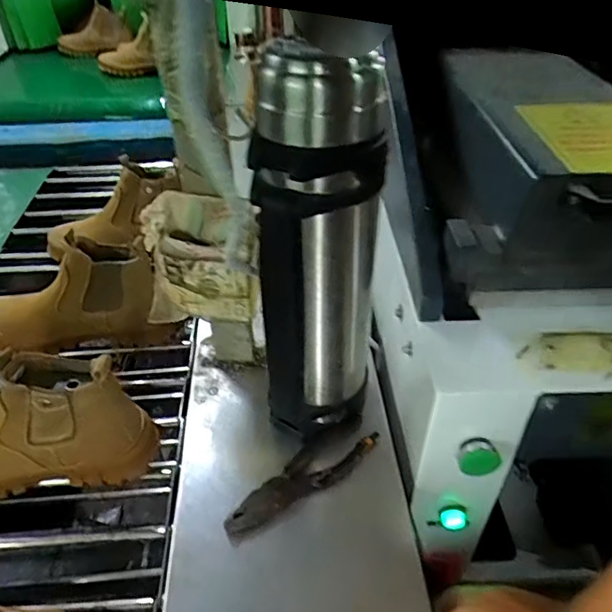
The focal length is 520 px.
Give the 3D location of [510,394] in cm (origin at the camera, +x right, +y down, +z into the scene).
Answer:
(18.5, 8.0, 46.5)

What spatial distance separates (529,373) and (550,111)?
30.7cm

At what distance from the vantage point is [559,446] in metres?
0.505

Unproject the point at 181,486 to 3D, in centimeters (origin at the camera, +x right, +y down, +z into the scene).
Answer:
(-13.4, 19.4, 55.4)

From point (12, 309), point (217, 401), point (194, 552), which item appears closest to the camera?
point (194, 552)

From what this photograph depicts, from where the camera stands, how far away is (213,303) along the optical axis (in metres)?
0.553

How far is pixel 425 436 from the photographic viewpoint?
0.507 meters

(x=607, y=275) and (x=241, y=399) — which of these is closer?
(x=607, y=275)

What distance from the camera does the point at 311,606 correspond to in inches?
18.70

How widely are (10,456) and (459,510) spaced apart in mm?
504

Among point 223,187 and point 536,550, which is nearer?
point 223,187

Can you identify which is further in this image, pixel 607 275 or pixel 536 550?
pixel 536 550

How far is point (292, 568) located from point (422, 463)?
166 millimetres

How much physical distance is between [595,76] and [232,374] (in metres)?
0.715

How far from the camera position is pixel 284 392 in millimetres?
550

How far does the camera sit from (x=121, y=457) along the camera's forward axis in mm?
577

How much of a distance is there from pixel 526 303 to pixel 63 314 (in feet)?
1.973

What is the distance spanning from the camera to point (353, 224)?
1.468 feet

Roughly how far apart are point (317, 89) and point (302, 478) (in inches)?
15.04

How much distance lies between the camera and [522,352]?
49.4 centimetres

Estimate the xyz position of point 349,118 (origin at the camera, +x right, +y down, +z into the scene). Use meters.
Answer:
(0.033, -0.141, 0.388)

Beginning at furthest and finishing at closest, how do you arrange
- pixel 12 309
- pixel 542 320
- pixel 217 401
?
1. pixel 12 309
2. pixel 217 401
3. pixel 542 320

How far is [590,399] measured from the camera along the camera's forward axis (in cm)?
46.8
